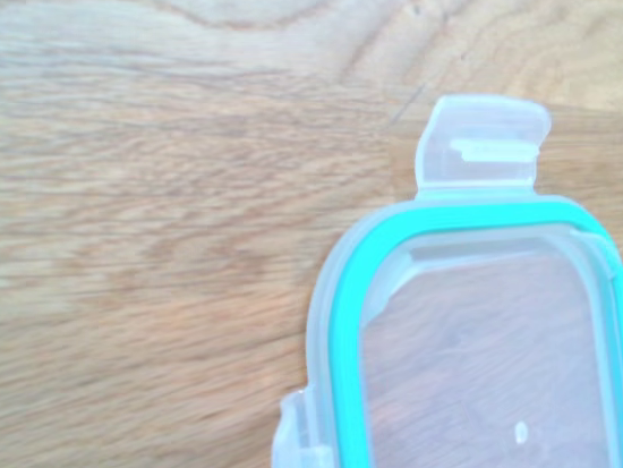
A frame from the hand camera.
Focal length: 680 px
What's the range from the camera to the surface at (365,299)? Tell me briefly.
It's about 16.6 centimetres away.

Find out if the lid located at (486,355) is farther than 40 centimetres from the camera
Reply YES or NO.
NO

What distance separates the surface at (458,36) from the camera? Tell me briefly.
Estimated at 19.9 centimetres.

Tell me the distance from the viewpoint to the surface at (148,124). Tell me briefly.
Depth: 13.8 centimetres.

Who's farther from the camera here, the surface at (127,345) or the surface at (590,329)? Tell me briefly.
The more distant is the surface at (590,329).

